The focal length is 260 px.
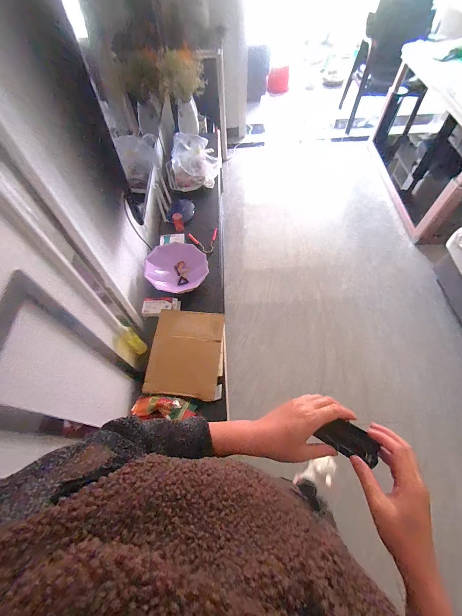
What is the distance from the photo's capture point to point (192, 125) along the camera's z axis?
1740mm

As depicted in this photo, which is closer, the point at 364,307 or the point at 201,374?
the point at 201,374

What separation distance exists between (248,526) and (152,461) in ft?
0.325

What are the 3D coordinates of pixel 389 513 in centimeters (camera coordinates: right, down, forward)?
(18.9, 24.5, 31.1)

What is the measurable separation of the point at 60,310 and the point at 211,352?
22.13 inches

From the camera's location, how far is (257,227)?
2.110 m

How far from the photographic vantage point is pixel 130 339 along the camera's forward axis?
3.168ft

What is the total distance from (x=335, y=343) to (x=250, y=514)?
1535mm

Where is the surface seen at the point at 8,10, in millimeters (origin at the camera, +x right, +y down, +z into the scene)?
(-456, -612, 535)

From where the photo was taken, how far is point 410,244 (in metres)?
1.924

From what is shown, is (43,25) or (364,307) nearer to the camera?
(43,25)

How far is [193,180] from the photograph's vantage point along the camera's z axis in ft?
5.431

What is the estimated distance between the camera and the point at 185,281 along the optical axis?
3.970 ft

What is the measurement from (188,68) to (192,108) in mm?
221

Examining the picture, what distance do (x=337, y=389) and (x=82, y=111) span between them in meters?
1.680

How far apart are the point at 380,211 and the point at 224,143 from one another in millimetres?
1529

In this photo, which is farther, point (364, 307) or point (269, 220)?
point (269, 220)

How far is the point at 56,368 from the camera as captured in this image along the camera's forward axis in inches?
28.56

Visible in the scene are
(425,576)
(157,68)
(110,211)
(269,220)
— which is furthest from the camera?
(269,220)

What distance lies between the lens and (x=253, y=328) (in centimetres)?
171.5

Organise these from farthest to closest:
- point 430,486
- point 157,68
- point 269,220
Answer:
point 269,220 > point 157,68 > point 430,486

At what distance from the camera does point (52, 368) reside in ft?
2.332

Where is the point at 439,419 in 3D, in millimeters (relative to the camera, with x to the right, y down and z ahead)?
(1146, 615, 1434)
